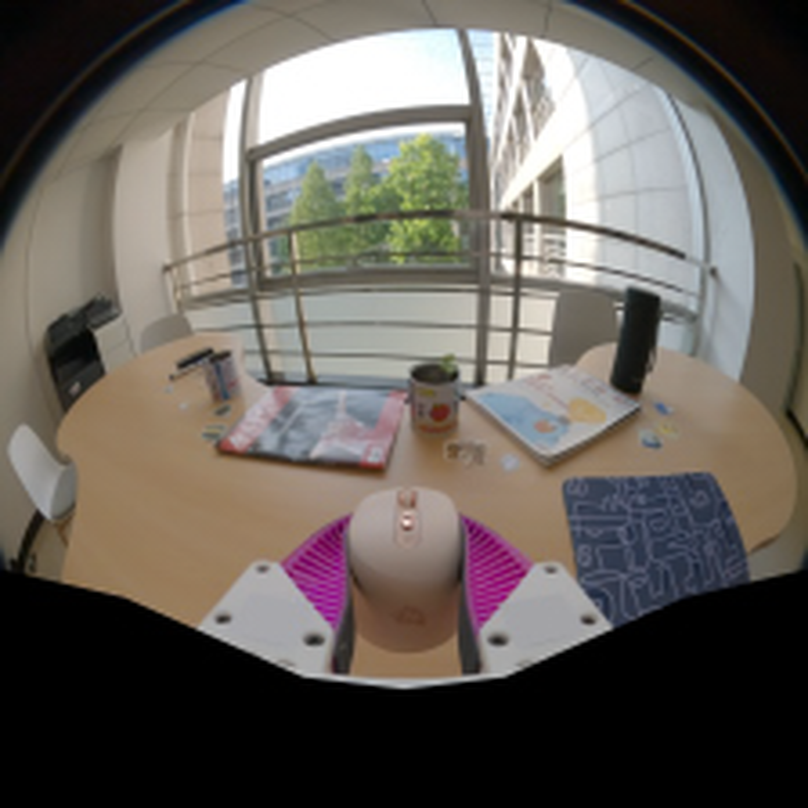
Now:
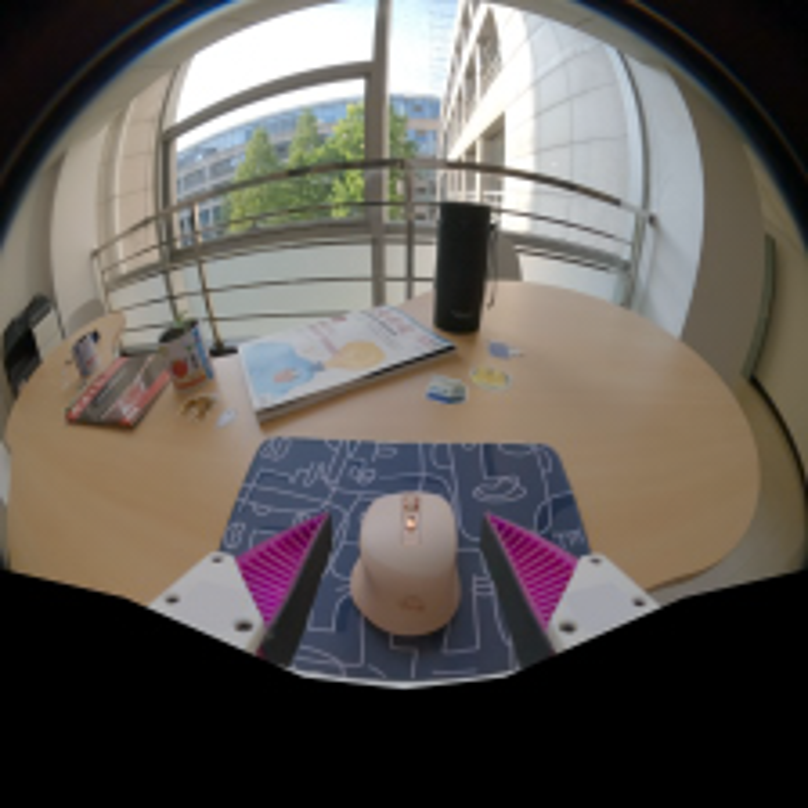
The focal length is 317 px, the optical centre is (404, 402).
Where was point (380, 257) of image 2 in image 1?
[486, 307]
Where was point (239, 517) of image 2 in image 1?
[582, 541]
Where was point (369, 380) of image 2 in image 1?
[604, 432]
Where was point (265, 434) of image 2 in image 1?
[554, 475]
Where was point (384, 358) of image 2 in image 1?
[606, 415]
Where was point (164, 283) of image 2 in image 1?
[251, 310]
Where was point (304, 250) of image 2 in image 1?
[411, 294]
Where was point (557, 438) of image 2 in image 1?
[710, 468]
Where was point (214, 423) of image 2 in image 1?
[501, 468]
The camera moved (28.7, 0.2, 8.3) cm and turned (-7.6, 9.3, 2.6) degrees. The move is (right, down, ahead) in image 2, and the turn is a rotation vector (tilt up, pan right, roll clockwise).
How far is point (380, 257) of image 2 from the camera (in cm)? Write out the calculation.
Same point in image 1: (486, 307)
Lens distortion: too large to triangulate
Depth ≈ 154.7 cm
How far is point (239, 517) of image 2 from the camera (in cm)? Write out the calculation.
Same point in image 1: (582, 541)
Lens distortion: too large to triangulate
Depth ≈ 23.1 cm
